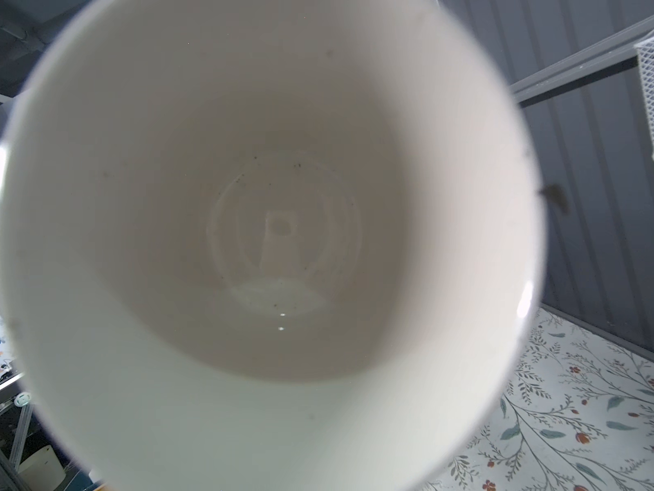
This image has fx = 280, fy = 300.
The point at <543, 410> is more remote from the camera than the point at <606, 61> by 11.8 centimetres.
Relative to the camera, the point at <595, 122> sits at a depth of 43.1 centimetres.
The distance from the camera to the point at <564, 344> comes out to 56.5 centimetres.
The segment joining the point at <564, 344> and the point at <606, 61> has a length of 46.3 centimetres.
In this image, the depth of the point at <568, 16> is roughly 40.4 centimetres.
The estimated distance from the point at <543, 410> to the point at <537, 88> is 49.4 centimetres.
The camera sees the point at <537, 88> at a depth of 45.3 centimetres.
